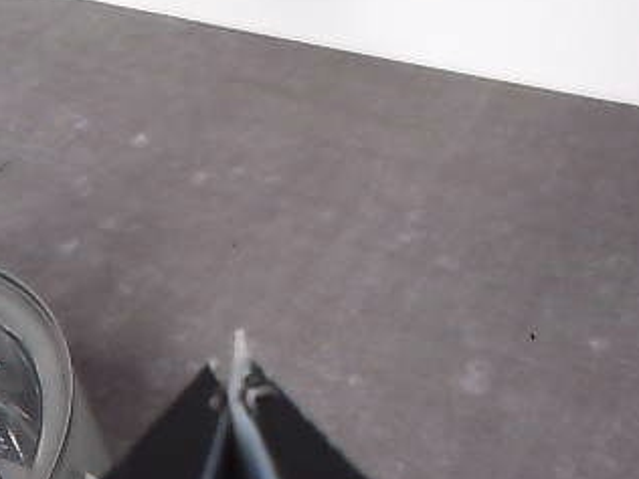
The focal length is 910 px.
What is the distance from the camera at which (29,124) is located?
0.811 m

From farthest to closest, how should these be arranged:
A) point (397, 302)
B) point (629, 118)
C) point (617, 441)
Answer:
point (629, 118) > point (397, 302) > point (617, 441)

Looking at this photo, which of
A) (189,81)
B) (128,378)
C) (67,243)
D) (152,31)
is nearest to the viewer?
(128,378)

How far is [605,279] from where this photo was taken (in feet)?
2.152

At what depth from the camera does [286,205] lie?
2.362ft

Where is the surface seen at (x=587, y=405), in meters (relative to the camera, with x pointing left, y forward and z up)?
(-0.162, 0.579, -0.101)

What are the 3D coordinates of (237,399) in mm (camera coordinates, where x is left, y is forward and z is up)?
(10, 115, -20)

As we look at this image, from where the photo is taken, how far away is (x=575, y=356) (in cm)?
60.6

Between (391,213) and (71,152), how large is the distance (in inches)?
11.21

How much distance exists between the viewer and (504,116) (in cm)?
80.2

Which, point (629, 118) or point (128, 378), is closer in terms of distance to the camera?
point (128, 378)

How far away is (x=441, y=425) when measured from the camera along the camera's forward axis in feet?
1.865

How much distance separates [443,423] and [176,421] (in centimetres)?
48.1

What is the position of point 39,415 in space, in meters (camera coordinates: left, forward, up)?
(0.140, 0.450, -0.089)

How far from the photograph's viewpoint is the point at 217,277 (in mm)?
662

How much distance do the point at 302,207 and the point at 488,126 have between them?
0.614ft

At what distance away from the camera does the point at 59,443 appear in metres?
0.395

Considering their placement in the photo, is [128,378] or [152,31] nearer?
[128,378]

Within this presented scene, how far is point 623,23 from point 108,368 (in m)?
0.502

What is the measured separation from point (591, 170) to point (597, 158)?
0.056ft

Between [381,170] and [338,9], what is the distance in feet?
0.683

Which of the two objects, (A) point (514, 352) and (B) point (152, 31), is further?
(B) point (152, 31)

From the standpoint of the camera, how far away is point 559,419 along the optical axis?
1.875ft
